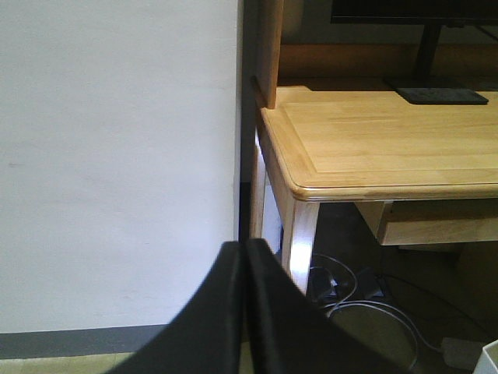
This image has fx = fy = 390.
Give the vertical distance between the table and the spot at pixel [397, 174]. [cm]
0.0
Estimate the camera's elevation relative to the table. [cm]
29.0
